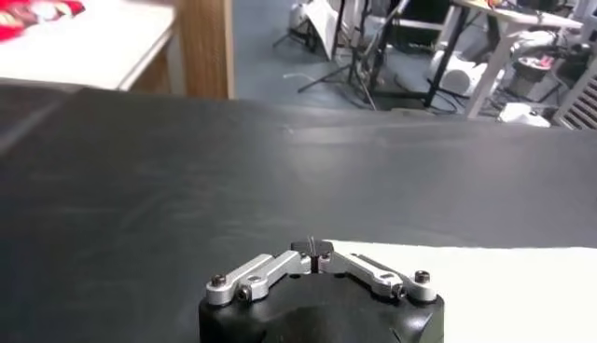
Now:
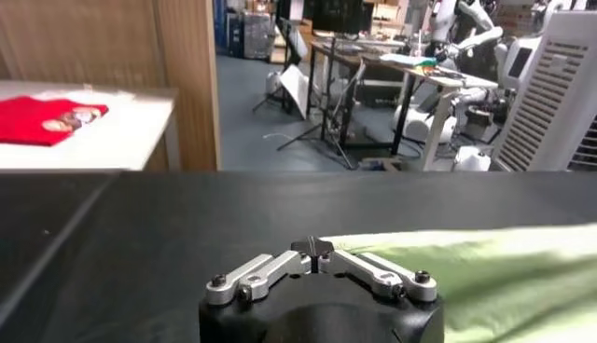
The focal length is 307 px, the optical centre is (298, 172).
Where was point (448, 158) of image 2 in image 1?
[488, 116]
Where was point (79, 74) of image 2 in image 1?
out of view
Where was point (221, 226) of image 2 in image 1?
[223, 183]
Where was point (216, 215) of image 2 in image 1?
[216, 165]
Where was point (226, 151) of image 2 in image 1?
[241, 89]
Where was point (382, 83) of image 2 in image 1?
[420, 24]
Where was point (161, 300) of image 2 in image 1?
[97, 324]
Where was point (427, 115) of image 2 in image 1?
[473, 63]
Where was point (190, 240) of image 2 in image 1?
[169, 205]
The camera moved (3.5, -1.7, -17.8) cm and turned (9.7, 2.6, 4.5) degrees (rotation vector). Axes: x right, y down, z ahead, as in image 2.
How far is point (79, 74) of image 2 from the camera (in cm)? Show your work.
In image 1: out of view, so can't triangulate
Estimated depth ≈ 112.5 cm
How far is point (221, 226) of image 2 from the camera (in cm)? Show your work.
In image 1: (223, 183)
Lens distortion: small
Without the rotation = (223, 183) rotated by (-9.7, -2.6, -4.5) degrees = (209, 243)
Parallax in y = 243 - 226 = 17 px
Pixels from centre = 243 - 172 = 71 px
Depth = (focal length · move down - pixels from centre · move ahead) / parallax = (307 · (-1.7) - 71 · (-17.8)) / 17 = (-521.9 - (-1263.8)) / 17 = 741.9 / 17 = 43.6 cm
